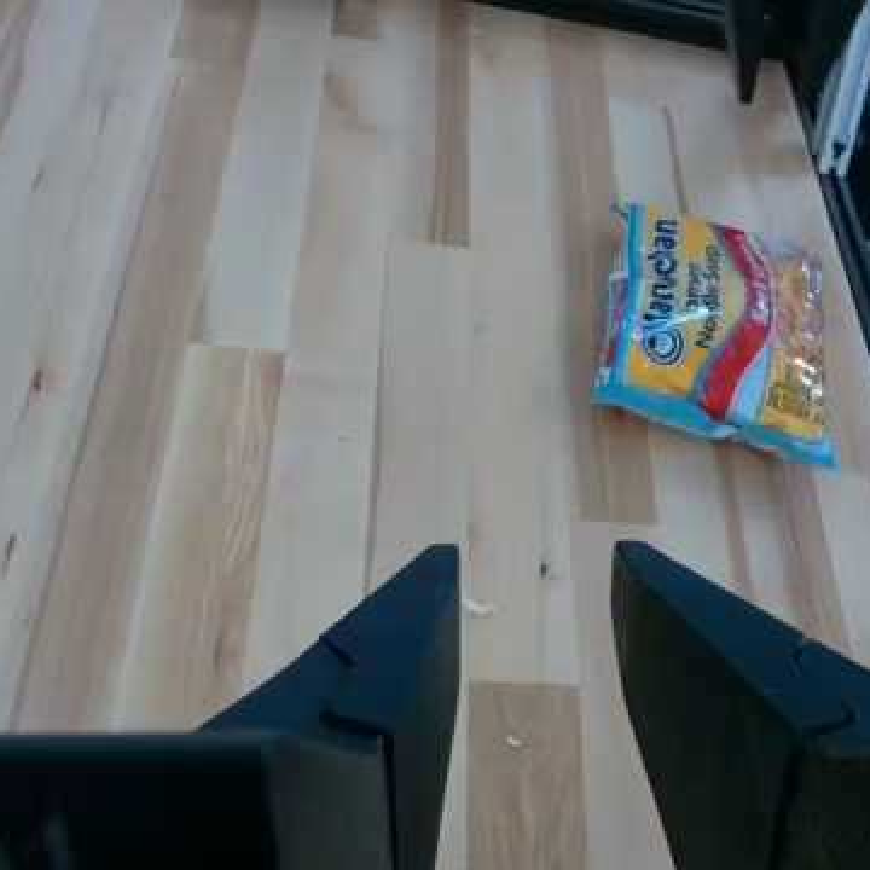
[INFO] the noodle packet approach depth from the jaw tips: 280 millimeters
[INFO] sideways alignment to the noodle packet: Right by 110 millimeters
